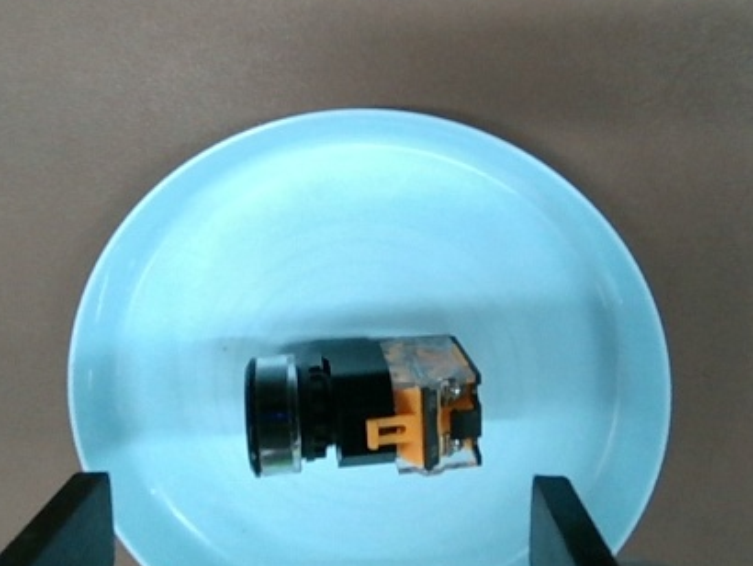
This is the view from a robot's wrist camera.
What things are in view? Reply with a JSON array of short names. ["light blue plate", "black and orange device with clear parts", "two dark gripper fingers", "brown surface"]
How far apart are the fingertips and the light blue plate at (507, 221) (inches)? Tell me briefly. 3.9 in, roughly.
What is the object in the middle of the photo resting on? A light blue plate
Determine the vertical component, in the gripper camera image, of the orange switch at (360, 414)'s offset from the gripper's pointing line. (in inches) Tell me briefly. Go 0.5 in up.
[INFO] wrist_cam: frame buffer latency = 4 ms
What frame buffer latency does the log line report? 4 ms
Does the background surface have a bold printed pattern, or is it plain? It is plain, with no bold printed pattern.
